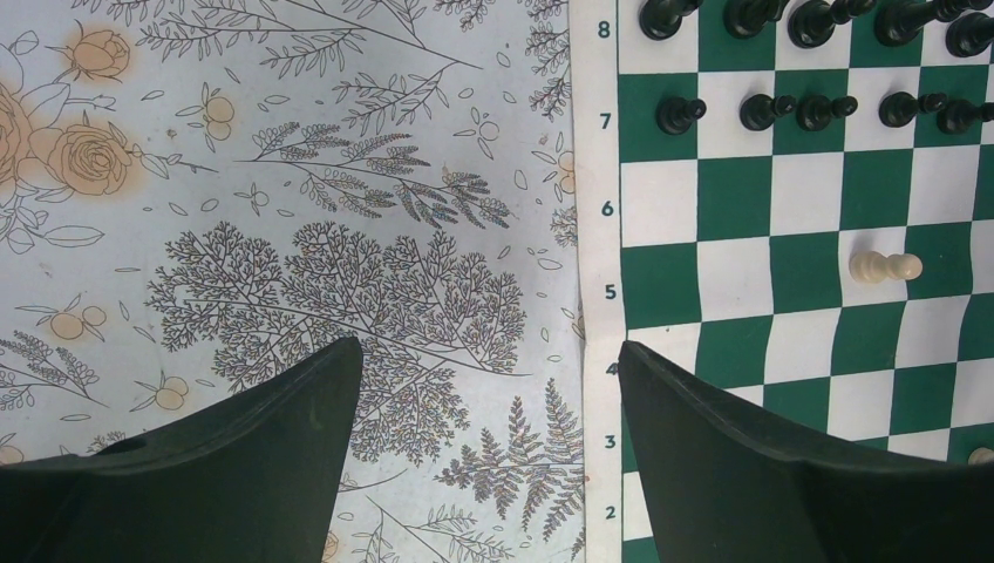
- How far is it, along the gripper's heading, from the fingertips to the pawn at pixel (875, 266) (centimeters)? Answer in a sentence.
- The forward offset of the pawn at pixel (875, 266) from the gripper's fingertips along the gripper's axis is 7.9 cm.
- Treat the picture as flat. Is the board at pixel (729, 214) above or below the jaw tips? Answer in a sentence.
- The board at pixel (729, 214) appears above the jaw tips in the picture.
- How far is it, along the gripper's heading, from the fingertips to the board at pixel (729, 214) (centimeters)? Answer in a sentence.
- The forward offset of the board at pixel (729, 214) from the gripper's fingertips along the gripper's axis is 9.3 cm.
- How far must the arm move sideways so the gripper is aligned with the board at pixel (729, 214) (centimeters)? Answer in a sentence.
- The side offset from the fingertips to the board at pixel (729, 214) works out to 10.8 cm to the right.
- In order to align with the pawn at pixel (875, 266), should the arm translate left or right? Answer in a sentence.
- The lateral correction needed for the pawn at pixel (875, 266) is to the right.
